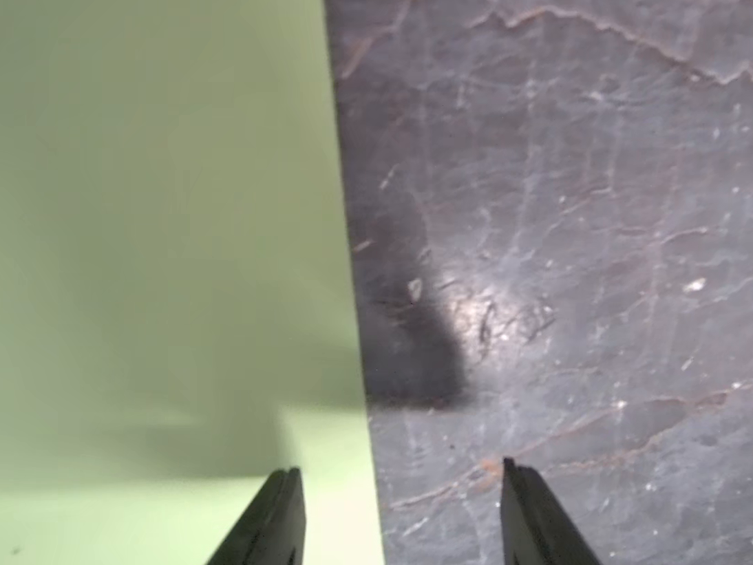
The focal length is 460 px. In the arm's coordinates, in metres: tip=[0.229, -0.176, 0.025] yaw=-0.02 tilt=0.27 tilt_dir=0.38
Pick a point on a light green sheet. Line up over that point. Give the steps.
Light green sheet: at (41, 323)
Where the gripper would land: (381, 453)
Error right in the picture ~ -0.059 m
Error up in the picture ~ 0.042 m
Picture right, in the arm's axes = (cos(yaw), sin(yaw)) = (cos(-0.02), sin(-0.02)) = (1.000, -0.020)
Picture up, in the arm's axes = (-sin(yaw), cos(yaw)) = (0.020, 1.000)
Move = error right * picture right + error up * picture up = -0.059 * (1.000, -0.020) + 0.042 * (0.020, 1.000) = (-0.058, 0.043) m
New position = tip + move = (0.229, -0.176) + (-0.058, 0.043) = (0.171, -0.133) m
Distance to move = sqrt((-0.058)**2 + 0.043**2) = 0.072 m
Lined up before moving (within 0.02 m)? 0.072 >= 0.02, so no
